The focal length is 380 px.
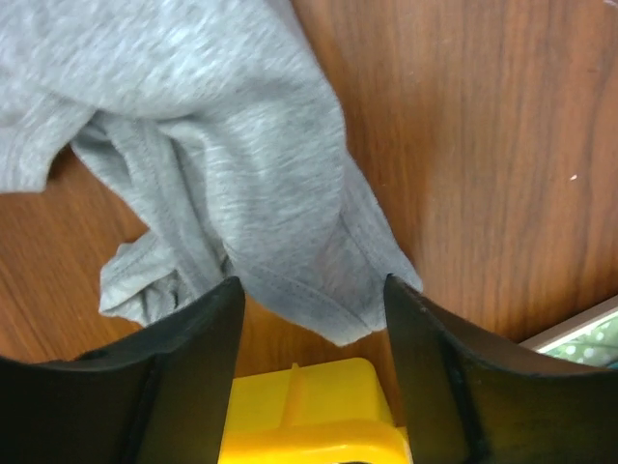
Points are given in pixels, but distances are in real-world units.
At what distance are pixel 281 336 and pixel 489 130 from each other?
139 mm

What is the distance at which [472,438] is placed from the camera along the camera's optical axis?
0.220 ft

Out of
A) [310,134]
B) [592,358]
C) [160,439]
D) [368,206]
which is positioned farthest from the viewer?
[592,358]

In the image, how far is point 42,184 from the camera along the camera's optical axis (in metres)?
0.161

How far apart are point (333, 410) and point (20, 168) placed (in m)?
0.164

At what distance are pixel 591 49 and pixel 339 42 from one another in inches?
3.38

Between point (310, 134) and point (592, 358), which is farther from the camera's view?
point (592, 358)

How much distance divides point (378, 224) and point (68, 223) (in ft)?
0.492

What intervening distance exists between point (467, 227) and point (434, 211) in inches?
0.66

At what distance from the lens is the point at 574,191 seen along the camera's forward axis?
150 mm

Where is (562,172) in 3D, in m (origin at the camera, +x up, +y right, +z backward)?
(0.026, 0.096, -0.147)

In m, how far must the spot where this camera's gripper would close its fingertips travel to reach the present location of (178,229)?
0.060

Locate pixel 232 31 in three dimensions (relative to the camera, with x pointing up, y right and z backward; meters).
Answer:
(0.058, -0.024, -0.107)

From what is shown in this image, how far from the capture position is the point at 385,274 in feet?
0.512

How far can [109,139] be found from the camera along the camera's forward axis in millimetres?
149

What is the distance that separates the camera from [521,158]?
0.147 m

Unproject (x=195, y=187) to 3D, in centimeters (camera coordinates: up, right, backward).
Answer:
(2.0, -4.8, -15.2)

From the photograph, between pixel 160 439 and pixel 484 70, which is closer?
pixel 160 439

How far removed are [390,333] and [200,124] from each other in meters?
0.096

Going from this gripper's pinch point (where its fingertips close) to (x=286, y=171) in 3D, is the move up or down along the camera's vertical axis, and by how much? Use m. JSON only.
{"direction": "up", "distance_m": 0.040}

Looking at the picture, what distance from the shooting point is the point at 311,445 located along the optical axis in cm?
14.7

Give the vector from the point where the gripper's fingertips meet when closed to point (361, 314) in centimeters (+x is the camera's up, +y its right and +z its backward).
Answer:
(-1.3, 2.0, -0.5)

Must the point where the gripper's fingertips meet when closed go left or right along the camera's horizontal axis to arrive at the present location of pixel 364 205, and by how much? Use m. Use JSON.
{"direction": "right", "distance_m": 0.020}

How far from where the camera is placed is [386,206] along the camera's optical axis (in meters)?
0.162

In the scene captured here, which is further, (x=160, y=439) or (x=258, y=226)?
(x=258, y=226)

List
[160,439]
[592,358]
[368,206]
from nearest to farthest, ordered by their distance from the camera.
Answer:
[160,439] → [368,206] → [592,358]

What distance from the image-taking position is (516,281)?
0.172 metres
